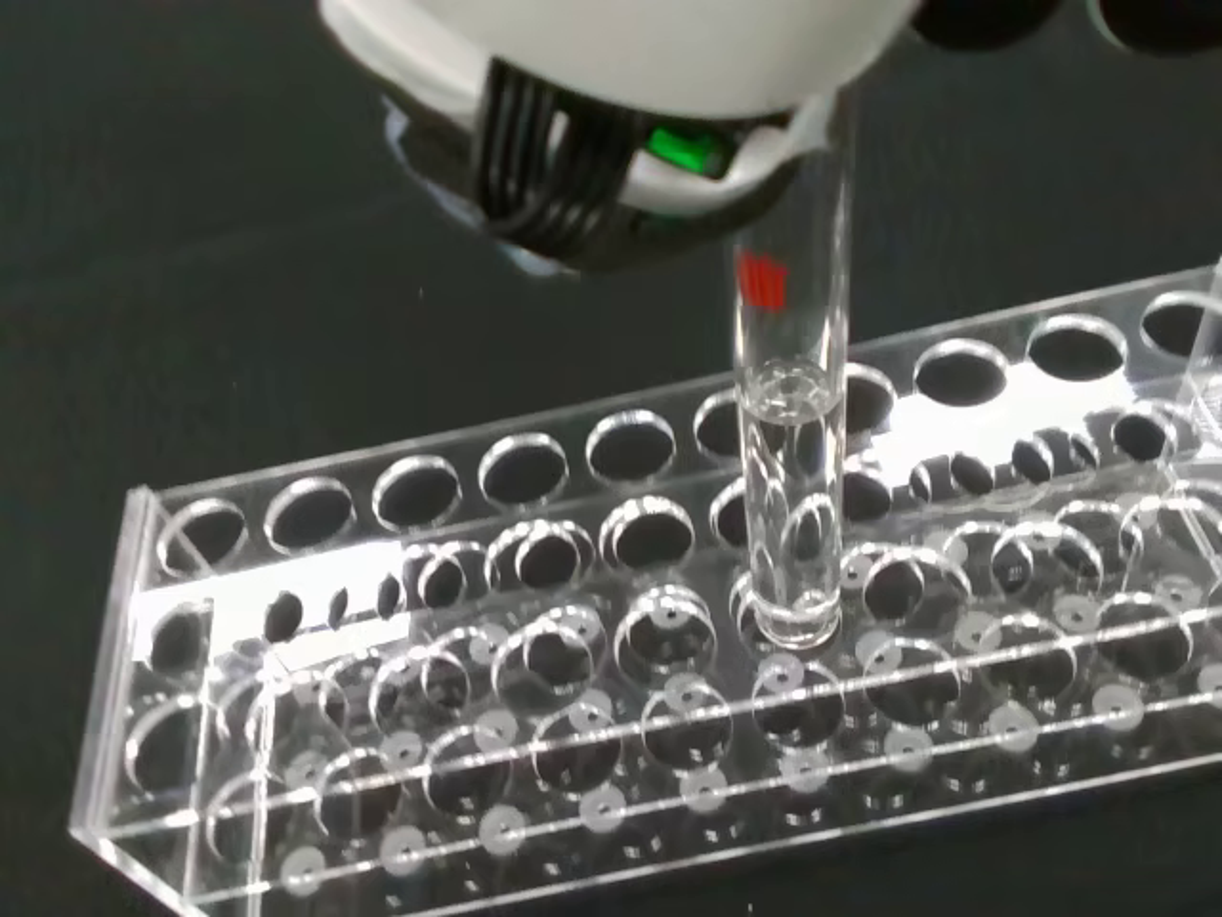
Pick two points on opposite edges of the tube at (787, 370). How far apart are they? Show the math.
True span ≈ 1.6 cm
Endpoints: (736, 369), (843, 372)
Span in pixels = √((843 - 736)² + (372 - 369)²) = 107 px
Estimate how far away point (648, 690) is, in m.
0.24
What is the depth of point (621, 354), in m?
0.37
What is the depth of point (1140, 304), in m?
0.26
